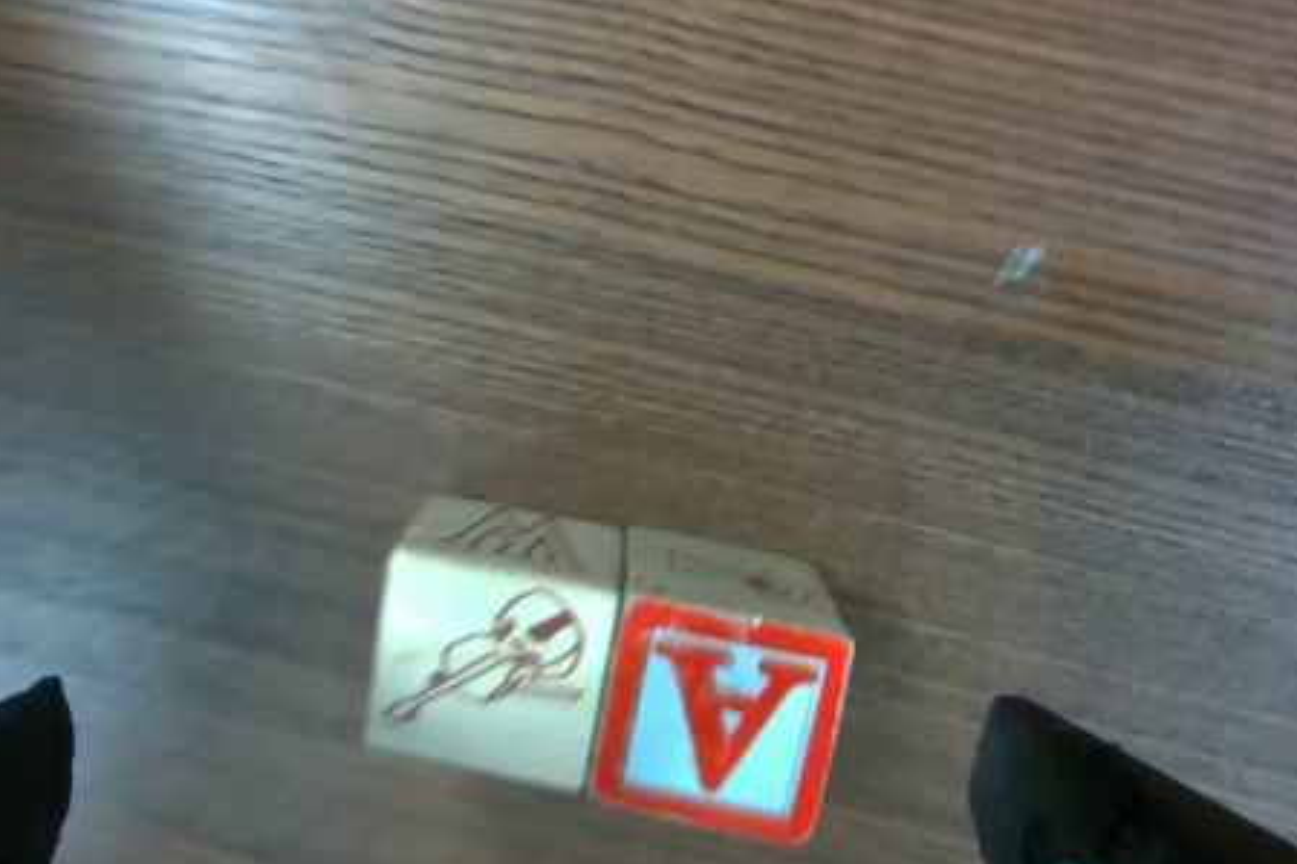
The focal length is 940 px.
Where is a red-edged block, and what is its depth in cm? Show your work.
Pixel: (726, 683)
Edge pixels: (608, 699), (832, 742)
Span in the image = √((832 − 608)² + (742 − 699)²) = 228 px
Actual span ≈ 3.0 cm
Distance = focal length × actual span / span in the image = 940 × 3.0 / 228 = 12.4 cm
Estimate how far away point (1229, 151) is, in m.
0.132
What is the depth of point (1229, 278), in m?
0.134
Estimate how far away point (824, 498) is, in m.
0.147
